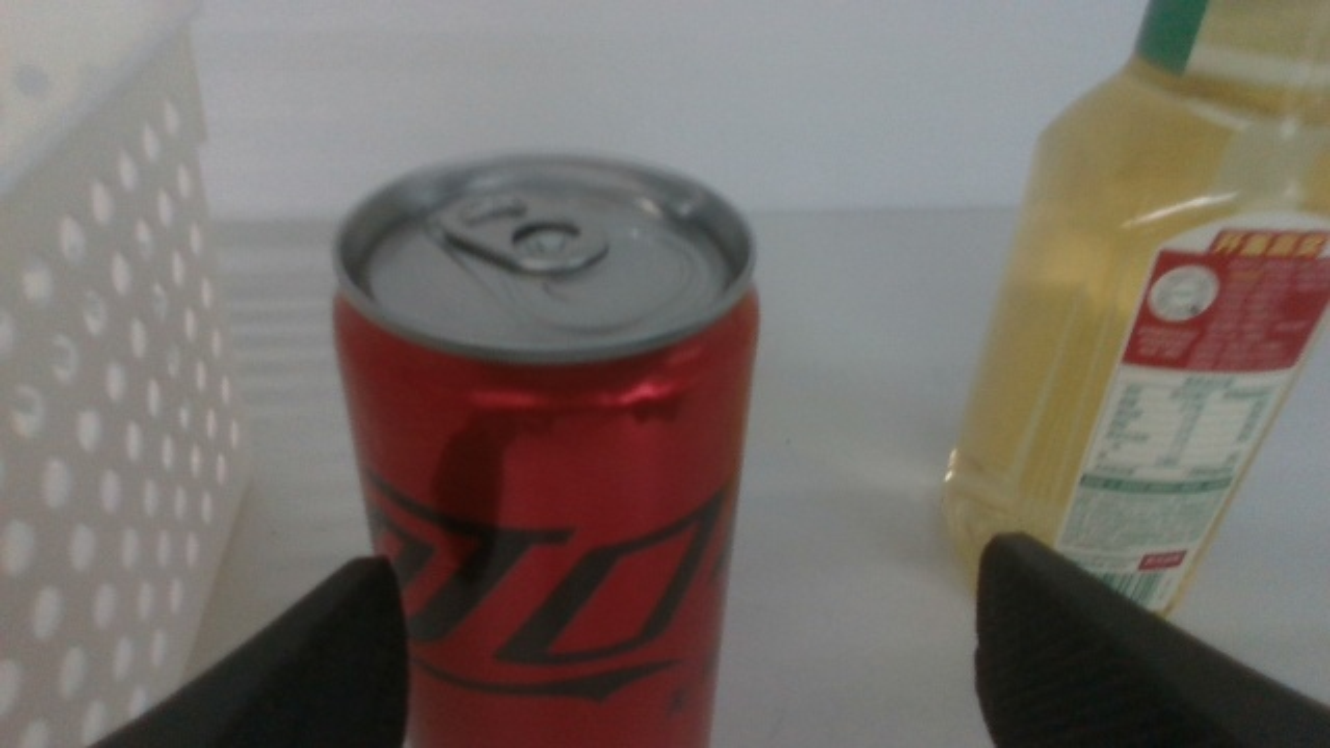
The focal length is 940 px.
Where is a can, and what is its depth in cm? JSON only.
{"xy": [545, 458], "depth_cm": 11.5}
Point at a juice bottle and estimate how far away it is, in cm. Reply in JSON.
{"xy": [1164, 354], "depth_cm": 20.1}
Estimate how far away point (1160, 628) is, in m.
0.09
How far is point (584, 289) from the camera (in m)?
0.14
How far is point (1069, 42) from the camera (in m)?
0.43
